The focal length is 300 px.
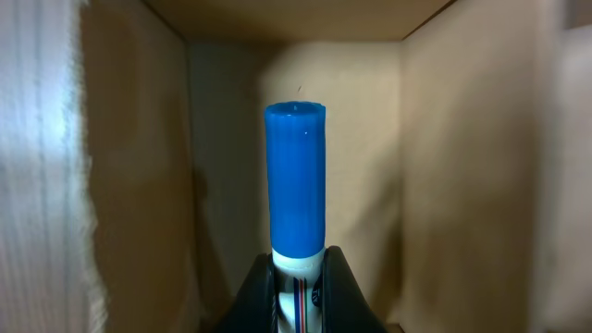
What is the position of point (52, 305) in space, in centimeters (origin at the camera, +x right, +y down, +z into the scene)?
(-15.6, 9.1, 19.2)

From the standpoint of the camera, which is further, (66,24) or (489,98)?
(66,24)

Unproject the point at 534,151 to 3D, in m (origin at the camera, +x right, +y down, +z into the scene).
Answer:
(0.075, -0.004, 0.093)

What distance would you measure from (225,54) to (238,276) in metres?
0.14

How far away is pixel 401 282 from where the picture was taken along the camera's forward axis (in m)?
0.20

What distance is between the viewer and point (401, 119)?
0.19 metres

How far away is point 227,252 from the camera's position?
192 mm

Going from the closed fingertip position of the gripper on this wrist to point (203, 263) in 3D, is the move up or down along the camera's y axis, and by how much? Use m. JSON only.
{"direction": "down", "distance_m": 0.028}

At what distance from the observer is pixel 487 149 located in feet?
0.36

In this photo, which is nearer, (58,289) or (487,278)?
(487,278)

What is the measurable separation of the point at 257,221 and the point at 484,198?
0.409ft

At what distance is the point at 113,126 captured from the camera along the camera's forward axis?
10.4 cm

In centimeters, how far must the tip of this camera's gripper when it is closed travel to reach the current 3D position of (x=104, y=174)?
7.0

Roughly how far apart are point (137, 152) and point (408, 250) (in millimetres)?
163

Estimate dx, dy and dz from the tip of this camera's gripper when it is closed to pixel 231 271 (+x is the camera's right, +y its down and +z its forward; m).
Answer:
(-0.039, 0.034, 0.098)

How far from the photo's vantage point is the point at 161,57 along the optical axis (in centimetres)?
14.3

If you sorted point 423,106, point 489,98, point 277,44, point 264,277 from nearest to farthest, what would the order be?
point 264,277, point 489,98, point 423,106, point 277,44

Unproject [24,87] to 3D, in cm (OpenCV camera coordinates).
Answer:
(-16.0, -4.6, 17.7)

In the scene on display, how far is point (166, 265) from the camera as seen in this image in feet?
0.47

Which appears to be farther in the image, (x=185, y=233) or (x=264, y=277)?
(x=185, y=233)

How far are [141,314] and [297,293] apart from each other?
0.08 m

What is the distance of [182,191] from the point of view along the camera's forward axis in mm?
169

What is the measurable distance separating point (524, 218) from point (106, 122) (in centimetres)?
14.2

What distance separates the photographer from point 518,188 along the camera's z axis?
0.325 ft

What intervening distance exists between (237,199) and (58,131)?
116mm

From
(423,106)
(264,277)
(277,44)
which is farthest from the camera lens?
(277,44)

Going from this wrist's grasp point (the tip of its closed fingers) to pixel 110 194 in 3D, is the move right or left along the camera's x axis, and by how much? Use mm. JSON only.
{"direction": "left", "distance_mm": 62}
